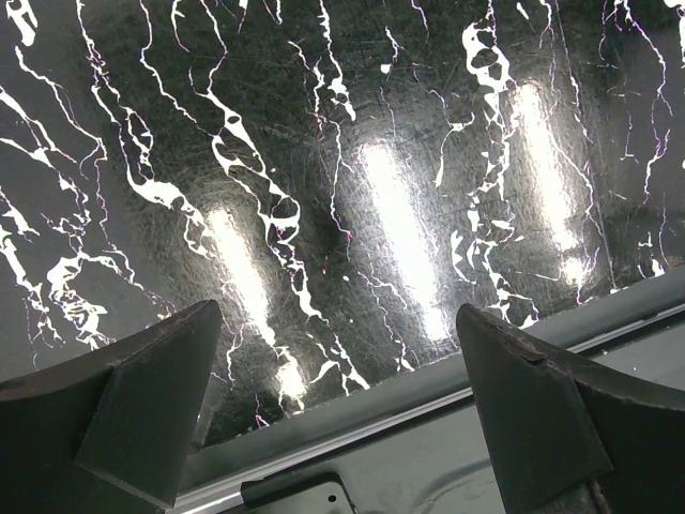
| estimated 3D distance, the spot at pixel (351,29) to the spot at pixel (634,251) | 24 cm |
| depth reading for the metal rail seen at (353,428) | 31 cm |
| the spot at pixel (348,246) depth value | 27 cm |
| estimated depth of the spot at pixel (351,29) | 25 cm |
| the spot at pixel (553,69) depth estimate | 26 cm |
| lens-to-spot at pixel (328,314) distance | 28 cm |
| the spot at pixel (481,103) depth (from camera) | 26 cm |
| dist the spot at pixel (348,246) to the metal rail seen at (353,428) | 14 cm |
